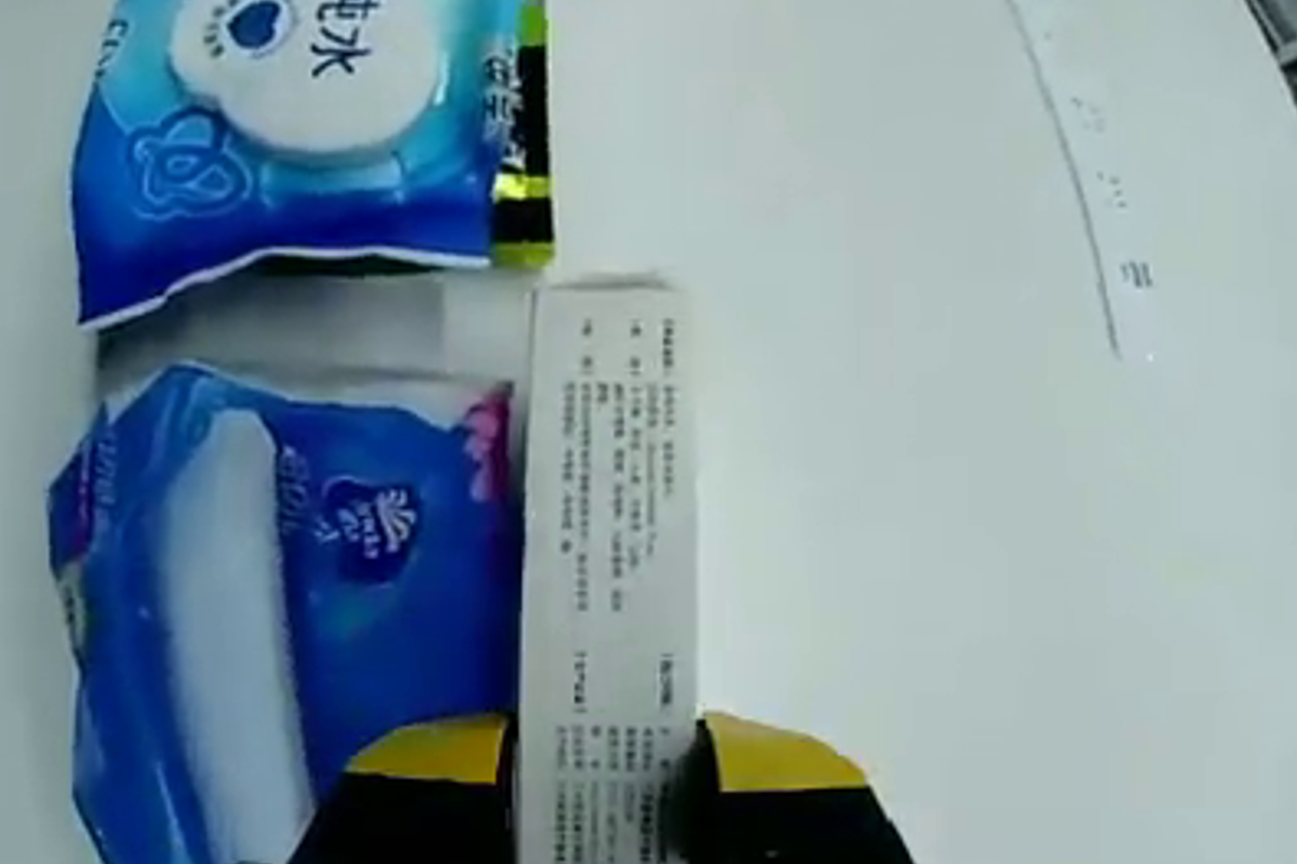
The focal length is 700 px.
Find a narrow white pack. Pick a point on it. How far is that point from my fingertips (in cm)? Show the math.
Where the fingertips would meet: pixel (663, 674), depth ~ 12.8 cm
Narrow white pack: pixel (609, 533), depth ~ 10.8 cm
Forward = object depth - fingertip depth = 10.8 - 12.8 = -2.0 cm
Right of the fingertips ~ -1.1 cm
Down from the fingertips ~ -3.3 cm
Total distance = sqrt(forward**2 + right**2 + down**2) = sqrt((-2.0)**2 + (-1.1)**2 + (-3.3)**2) = 4.0 cm
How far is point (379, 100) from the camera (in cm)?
14.3
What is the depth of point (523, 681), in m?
0.100
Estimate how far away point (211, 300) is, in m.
0.158
